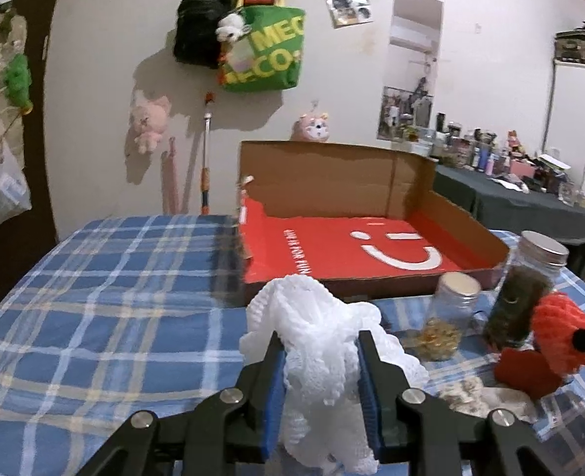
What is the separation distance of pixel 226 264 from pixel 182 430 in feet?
1.104

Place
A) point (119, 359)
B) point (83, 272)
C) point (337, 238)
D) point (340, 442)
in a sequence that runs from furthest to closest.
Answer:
point (337, 238), point (83, 272), point (119, 359), point (340, 442)

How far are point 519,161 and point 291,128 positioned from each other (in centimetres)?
128.4

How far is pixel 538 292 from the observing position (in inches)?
8.72

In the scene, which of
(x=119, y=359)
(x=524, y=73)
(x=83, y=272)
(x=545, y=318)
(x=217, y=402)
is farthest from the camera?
(x=524, y=73)

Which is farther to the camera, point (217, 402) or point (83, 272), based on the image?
point (83, 272)

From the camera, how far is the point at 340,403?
0.102 metres

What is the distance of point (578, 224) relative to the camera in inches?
39.77

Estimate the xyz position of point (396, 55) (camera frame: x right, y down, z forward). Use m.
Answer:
(0.495, -0.933, 1.255)

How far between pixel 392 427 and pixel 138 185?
1559 mm

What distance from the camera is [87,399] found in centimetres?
18.0

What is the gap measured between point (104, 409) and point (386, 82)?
1.581 m

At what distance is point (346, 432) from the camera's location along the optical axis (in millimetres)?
96

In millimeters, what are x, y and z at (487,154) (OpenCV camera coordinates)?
(1026, -470, 1327)

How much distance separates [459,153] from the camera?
4.191 feet

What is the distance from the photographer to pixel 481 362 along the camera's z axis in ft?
0.795

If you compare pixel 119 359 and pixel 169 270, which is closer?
pixel 119 359

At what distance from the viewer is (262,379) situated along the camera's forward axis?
3.35 inches

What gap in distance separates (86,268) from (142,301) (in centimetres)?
14.4

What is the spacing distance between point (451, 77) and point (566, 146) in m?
0.958

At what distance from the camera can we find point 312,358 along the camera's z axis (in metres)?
0.103

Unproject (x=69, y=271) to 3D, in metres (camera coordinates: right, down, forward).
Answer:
(-0.324, 0.040, 0.347)
